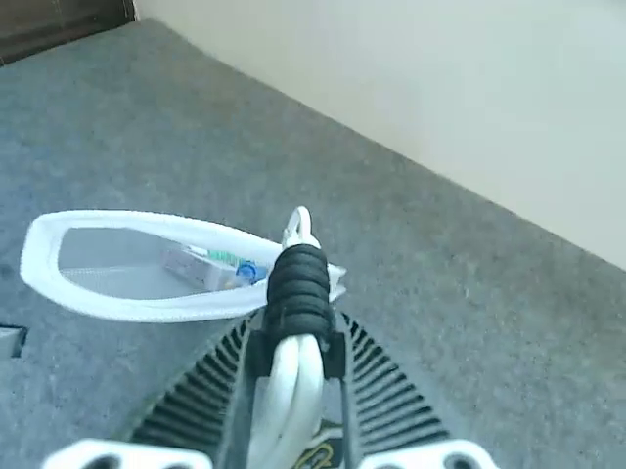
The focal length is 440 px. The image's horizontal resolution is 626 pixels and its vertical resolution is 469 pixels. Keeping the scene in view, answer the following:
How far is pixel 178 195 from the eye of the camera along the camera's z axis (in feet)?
1.409

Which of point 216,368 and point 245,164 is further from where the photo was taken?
point 245,164

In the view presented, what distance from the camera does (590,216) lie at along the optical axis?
0.408 meters

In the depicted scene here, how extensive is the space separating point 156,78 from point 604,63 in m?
0.485

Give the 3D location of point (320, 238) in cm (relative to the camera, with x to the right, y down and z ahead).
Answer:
(-0.4, 0.3, 40.8)

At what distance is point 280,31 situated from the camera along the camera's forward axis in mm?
510

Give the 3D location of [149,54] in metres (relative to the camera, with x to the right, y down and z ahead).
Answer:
(-0.235, -0.243, 0.594)

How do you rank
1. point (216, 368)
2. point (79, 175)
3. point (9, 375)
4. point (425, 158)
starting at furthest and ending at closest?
point (425, 158) → point (79, 175) → point (9, 375) → point (216, 368)

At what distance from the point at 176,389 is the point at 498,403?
293 millimetres

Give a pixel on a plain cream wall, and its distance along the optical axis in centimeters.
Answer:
(440, 78), 42.1 centimeters

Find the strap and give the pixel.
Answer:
(298,277)

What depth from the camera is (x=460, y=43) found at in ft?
1.279

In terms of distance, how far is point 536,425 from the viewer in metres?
0.313

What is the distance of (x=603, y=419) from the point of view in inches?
12.56

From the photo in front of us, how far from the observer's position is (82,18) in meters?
0.613

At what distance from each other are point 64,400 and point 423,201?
34.9cm

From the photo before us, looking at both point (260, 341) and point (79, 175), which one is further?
point (79, 175)

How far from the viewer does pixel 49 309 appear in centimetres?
33.8

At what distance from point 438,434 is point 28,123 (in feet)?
1.804
